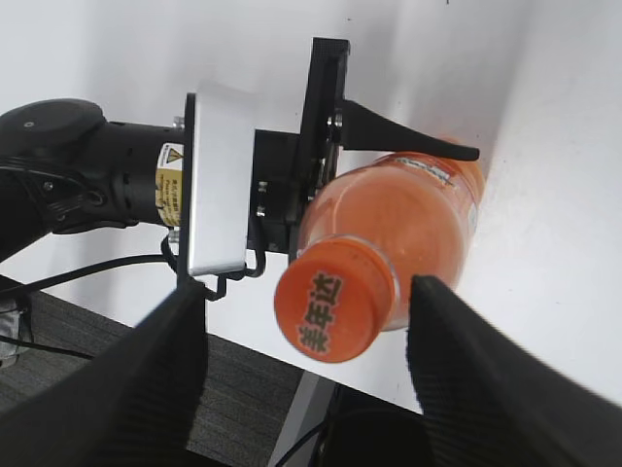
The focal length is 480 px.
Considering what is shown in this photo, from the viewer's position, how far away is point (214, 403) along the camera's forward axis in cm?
130.6

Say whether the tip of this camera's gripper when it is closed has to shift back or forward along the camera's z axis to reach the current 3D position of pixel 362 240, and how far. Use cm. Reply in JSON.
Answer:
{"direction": "forward", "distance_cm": 2.2}

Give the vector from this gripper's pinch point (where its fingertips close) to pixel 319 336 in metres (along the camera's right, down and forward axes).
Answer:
(0.003, 0.008, 0.011)

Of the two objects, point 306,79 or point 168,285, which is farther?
point 168,285

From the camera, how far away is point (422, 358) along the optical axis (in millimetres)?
108

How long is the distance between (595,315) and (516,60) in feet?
0.560

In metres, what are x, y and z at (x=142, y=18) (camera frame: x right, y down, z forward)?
(-0.139, -0.160, 0.391)

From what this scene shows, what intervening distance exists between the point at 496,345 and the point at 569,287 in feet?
0.871

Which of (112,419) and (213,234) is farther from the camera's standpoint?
(213,234)

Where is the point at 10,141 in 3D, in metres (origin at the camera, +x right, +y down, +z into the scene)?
(-0.149, -0.037, 0.236)

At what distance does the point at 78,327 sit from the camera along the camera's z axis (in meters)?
1.445

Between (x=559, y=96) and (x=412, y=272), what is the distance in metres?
0.203

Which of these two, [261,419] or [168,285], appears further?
[261,419]

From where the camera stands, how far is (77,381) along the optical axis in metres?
0.077

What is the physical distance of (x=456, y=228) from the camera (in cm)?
18.0

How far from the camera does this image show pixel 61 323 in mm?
1468

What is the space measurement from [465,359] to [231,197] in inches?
4.54

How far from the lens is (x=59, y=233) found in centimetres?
26.5

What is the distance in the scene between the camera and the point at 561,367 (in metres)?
0.326

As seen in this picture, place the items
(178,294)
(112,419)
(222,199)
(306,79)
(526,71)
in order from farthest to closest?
(306,79) > (526,71) > (222,199) > (178,294) > (112,419)

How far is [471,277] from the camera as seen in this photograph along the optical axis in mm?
335

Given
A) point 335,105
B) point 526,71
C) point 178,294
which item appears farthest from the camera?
point 526,71

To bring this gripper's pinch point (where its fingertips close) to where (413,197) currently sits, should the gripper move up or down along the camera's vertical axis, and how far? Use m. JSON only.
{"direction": "up", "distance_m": 0.032}

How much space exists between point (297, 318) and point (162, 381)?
51 mm

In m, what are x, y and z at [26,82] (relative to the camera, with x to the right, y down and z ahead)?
(-0.269, -0.126, 0.452)

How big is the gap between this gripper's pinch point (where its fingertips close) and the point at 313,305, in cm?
1.0

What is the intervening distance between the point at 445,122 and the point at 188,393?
0.871ft
